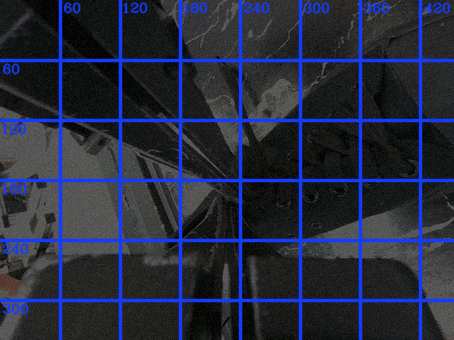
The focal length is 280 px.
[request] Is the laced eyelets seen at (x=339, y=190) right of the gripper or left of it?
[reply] From what I can see, right.
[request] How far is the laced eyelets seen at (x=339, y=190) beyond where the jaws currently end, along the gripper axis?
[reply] About 0.6 centimetres, forward only.
